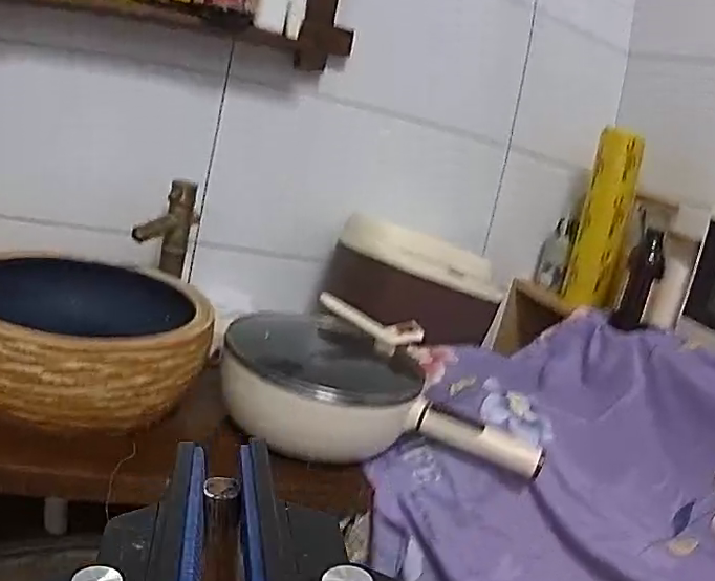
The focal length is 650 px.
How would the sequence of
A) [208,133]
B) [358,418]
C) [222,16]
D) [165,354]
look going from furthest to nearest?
1. [208,133]
2. [222,16]
3. [358,418]
4. [165,354]

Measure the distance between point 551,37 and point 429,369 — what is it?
78.7 centimetres

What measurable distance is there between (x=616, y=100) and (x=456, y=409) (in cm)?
91.6

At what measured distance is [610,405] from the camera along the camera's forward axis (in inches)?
40.71

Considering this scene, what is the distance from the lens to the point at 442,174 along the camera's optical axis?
126.7 centimetres

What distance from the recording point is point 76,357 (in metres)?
0.655

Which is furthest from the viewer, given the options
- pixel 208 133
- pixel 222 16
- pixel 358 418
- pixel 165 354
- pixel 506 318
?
pixel 506 318

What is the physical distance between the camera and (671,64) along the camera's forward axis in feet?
4.093

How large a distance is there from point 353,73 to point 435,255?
367 mm

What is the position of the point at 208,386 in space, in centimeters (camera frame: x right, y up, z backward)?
(-22.8, -14.9, -96.7)

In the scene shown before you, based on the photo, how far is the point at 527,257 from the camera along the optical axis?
1.409 metres

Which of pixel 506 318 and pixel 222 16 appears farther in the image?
pixel 506 318

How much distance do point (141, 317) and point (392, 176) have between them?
1.817 feet

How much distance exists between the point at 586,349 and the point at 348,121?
606mm

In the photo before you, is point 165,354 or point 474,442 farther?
point 474,442

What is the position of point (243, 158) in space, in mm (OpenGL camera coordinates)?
(-196, 232, -1105)

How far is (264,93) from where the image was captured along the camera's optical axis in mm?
1084

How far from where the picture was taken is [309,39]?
101.9 centimetres

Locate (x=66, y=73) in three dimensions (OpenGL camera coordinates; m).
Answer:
(-0.468, 0.364, -0.942)

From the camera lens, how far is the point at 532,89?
129.2 cm

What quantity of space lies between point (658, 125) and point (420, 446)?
0.912 meters

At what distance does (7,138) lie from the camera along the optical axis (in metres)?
0.933

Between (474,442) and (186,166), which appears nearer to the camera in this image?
(474,442)
